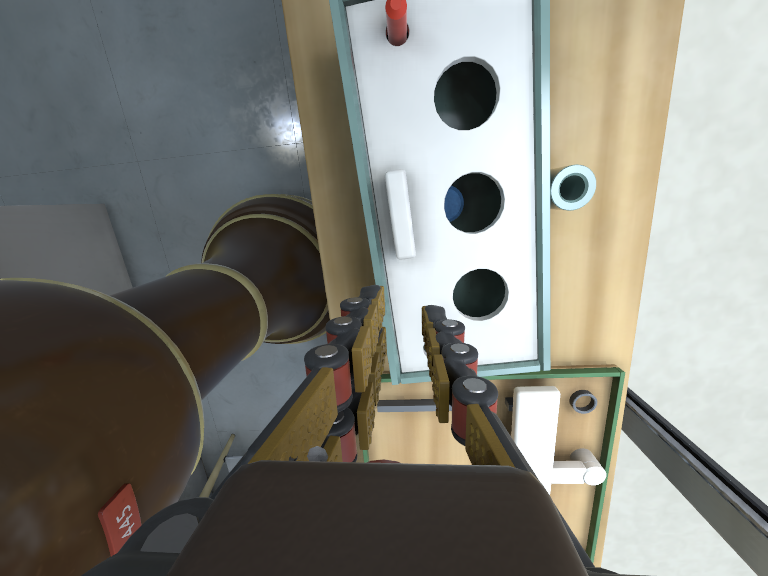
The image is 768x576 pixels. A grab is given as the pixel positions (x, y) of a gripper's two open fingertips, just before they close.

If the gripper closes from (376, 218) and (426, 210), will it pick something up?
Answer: Yes

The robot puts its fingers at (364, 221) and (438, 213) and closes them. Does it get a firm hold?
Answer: Yes

